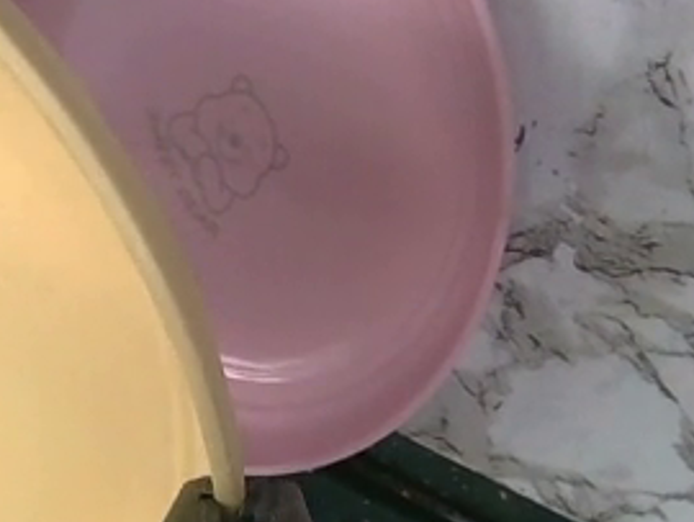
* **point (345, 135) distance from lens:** 11.5 inches.
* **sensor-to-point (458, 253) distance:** 10.7 inches.
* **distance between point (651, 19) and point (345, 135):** 3.4 inches.
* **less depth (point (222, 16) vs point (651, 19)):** Point (651, 19).
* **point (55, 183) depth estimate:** 5.8 inches.
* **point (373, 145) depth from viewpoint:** 11.4 inches.
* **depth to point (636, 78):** 10.2 inches.
